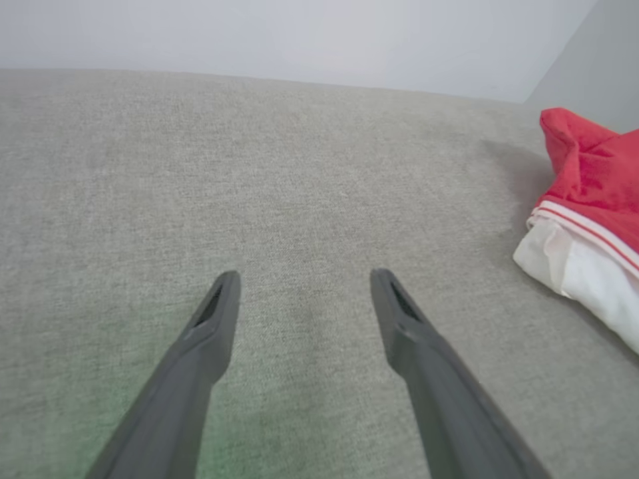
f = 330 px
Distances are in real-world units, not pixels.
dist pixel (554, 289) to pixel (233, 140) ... 0.213 m
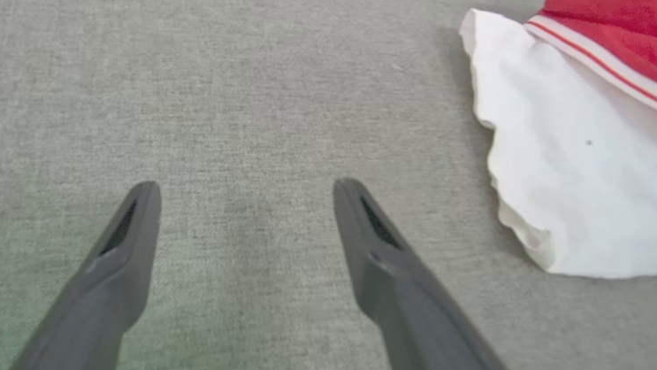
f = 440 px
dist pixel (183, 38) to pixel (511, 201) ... 0.152 m
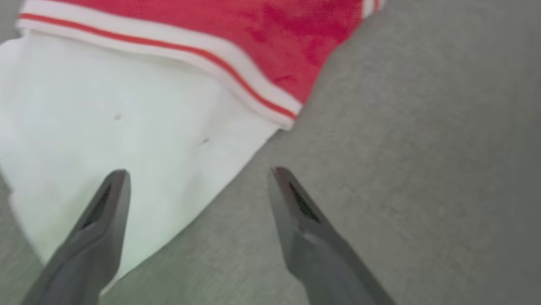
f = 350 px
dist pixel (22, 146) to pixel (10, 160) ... 0.009 m
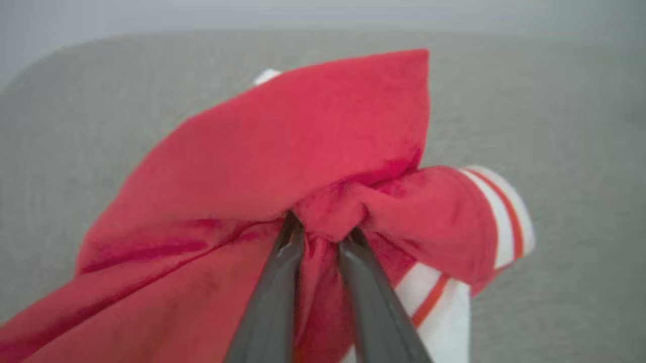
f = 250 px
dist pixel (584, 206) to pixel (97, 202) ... 0.318 m
